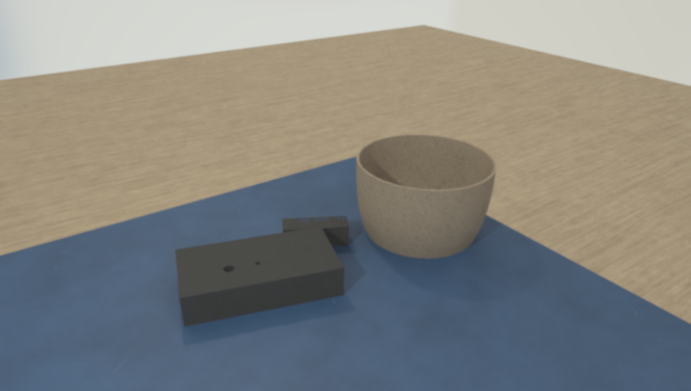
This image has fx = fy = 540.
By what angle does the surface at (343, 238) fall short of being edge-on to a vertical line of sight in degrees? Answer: 0°
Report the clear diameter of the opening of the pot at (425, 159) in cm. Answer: 14.7 cm
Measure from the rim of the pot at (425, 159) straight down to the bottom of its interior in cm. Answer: 8.1 cm
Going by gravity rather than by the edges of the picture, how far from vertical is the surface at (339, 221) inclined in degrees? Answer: 90°
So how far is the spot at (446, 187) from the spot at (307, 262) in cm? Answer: 24.2 cm
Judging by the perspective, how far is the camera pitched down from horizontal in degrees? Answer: 28°
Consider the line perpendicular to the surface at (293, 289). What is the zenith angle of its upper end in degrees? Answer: 90°
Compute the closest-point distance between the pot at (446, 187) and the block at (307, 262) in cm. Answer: 5.2 cm
